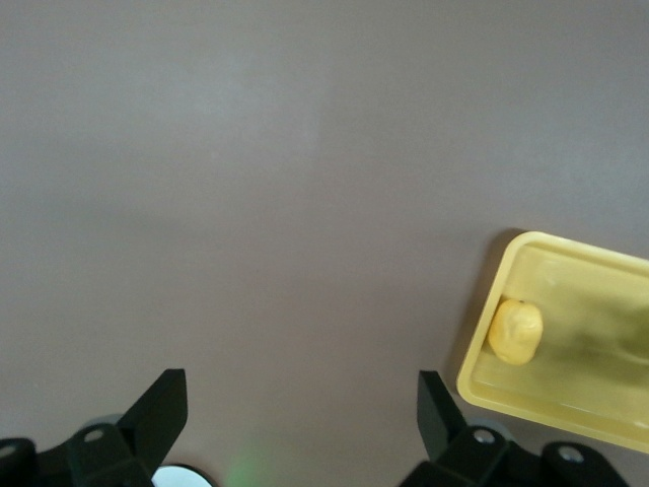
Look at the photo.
Relative to the end effector, the potato at 516,332 falls on the right.
The gripper's remaining advance to be level with the potato at 516,332 is 338 millimeters.
